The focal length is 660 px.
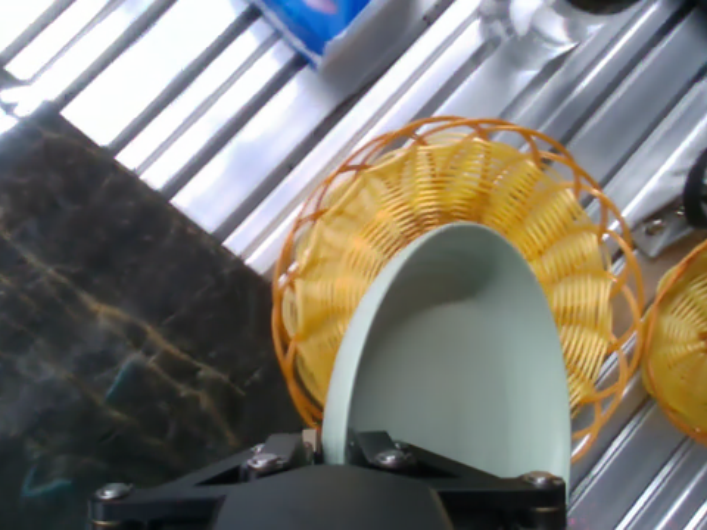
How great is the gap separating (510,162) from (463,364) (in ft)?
0.621

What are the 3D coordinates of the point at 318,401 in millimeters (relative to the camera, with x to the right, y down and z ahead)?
(-20, 77, 379)

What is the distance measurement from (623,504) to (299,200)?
287mm

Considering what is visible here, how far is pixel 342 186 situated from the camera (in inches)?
15.02

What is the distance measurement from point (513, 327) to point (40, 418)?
0.892ft

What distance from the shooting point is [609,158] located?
0.440 metres

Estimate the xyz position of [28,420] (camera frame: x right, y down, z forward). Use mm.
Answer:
(-182, 87, 372)

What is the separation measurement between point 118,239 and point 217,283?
62 millimetres

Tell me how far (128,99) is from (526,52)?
9.57 inches

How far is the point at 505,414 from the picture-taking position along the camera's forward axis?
9.94 inches

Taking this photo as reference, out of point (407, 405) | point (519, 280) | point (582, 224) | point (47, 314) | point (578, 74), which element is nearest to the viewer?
point (407, 405)

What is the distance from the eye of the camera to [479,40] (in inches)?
16.73

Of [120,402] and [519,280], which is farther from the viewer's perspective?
[120,402]

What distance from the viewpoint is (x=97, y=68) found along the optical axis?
383mm

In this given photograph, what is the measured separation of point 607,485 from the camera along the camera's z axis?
43.7cm

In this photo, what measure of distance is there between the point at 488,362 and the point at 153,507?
0.160 meters

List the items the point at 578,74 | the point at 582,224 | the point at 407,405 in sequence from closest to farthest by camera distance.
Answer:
the point at 407,405, the point at 582,224, the point at 578,74

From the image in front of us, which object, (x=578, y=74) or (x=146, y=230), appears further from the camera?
(x=578, y=74)

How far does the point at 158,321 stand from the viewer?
0.386 m

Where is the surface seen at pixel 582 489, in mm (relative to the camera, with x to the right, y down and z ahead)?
(147, 144, 434)

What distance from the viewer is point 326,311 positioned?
1.269 feet

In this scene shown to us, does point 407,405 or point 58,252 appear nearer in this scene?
point 407,405

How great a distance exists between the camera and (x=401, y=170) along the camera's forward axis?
0.391m
